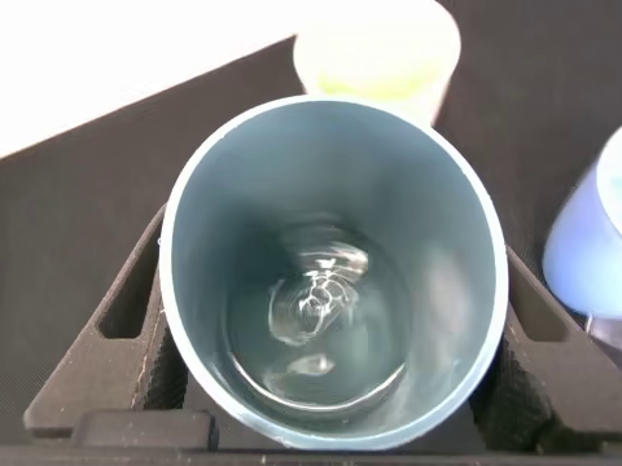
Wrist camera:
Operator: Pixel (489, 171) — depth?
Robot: 28.3 centimeters
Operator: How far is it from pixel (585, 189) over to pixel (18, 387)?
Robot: 36.6 centimeters
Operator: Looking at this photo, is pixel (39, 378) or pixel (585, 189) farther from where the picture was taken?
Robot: pixel (39, 378)
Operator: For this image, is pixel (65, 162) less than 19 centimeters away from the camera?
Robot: no
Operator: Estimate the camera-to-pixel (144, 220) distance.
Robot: 31.9 centimeters
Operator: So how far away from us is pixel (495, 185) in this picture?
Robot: 28.0 centimeters
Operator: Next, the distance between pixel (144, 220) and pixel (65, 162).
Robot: 10.9 centimeters
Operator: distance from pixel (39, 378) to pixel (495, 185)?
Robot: 34.1 centimeters
